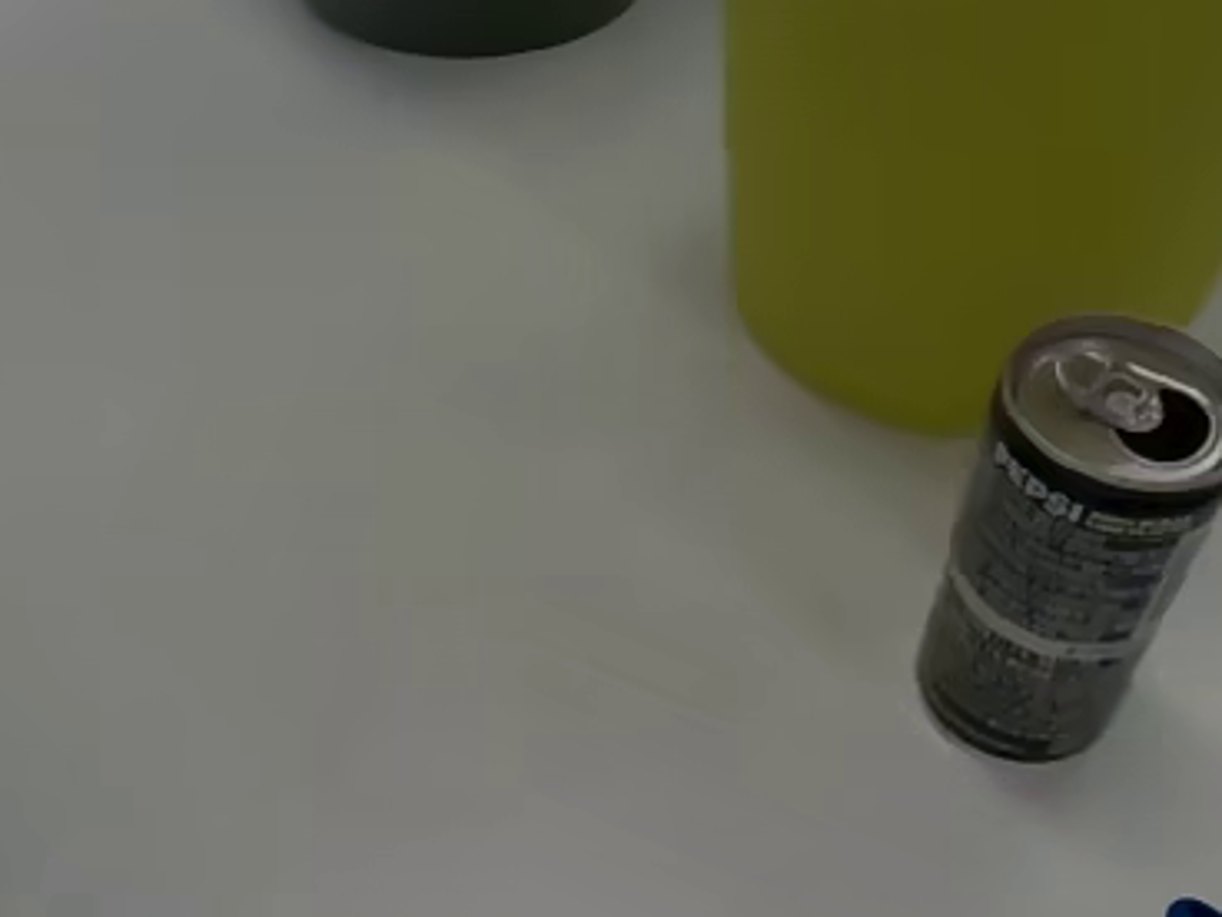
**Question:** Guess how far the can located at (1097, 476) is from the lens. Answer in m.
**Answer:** 0.256 m.

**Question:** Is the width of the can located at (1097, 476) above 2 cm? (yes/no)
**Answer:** Yes.

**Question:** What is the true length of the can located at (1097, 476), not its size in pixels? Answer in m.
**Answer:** 0.109 m.

